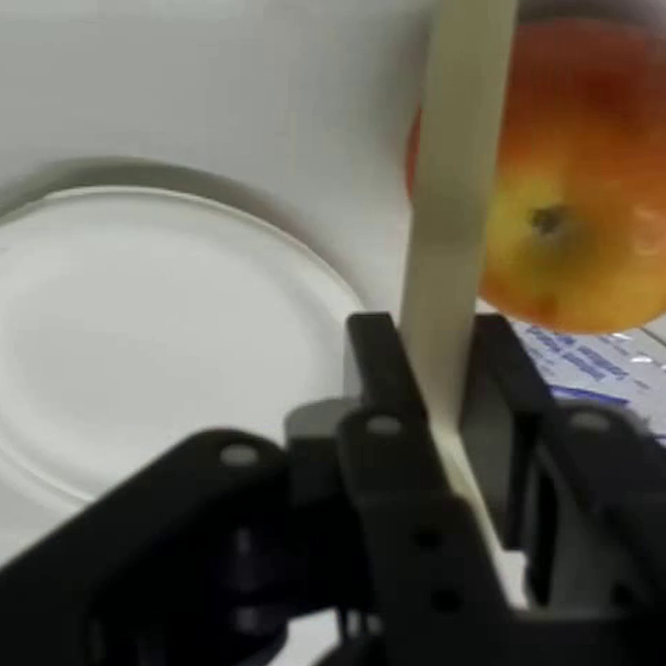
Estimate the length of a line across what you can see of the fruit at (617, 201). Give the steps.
True span ≈ 6.8 cm
Edge pixels: (598, 331), (643, 31)
Span in the image = √((643 - 598)² + (331 - 31)²) = 303 px
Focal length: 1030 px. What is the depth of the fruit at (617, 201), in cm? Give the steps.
Depth = focal length × true span / span in the image = 1030 × 6.8 / 303 = 23.1 cm
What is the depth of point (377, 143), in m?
0.281
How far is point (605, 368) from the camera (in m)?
0.322
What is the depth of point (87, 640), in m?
0.091
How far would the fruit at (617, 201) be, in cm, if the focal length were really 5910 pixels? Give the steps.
Depth = focal length × true span / span in the image = 5910 × 6.8 / 303 = 132.6 cm
